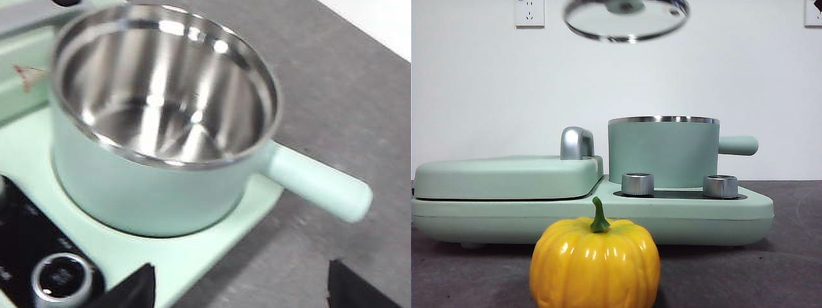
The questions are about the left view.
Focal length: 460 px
Along the tool's pointing axis, how far past the tip is the griddle cover at (30, 75), in inches? Format: JSON

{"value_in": 9.8}

For the fingers to point straight at the griddle cover at (30, 75), how much horizontal and vertical travel is needed, in inches? Format: JSON Positive means right and up.

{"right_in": -6.2, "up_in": 0.4}

